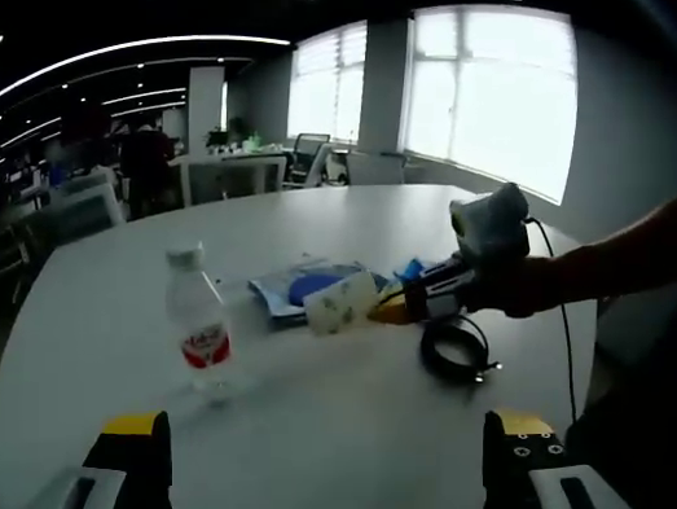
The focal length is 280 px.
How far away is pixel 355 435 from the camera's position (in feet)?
0.772

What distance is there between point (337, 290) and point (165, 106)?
20.846 ft

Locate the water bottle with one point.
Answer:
(201,320)

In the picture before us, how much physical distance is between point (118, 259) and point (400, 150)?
2777mm

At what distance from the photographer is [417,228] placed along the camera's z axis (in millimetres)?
775

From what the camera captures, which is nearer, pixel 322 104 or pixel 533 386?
pixel 533 386

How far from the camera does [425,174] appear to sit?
2.566 metres

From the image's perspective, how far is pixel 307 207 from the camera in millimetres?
880

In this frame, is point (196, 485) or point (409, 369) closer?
point (196, 485)

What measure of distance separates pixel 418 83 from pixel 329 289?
9.469ft

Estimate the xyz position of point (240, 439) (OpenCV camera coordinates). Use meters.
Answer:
(-0.100, 0.183, 0.219)

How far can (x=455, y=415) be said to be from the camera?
25.6 cm

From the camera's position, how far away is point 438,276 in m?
0.296

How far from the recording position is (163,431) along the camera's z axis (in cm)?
7.6

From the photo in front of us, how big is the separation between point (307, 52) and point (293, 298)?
15.015 feet

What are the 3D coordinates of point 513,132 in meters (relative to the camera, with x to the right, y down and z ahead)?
(1.408, -1.042, 1.771)

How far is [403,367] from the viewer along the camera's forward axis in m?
0.324

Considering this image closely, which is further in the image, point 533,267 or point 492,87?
point 492,87
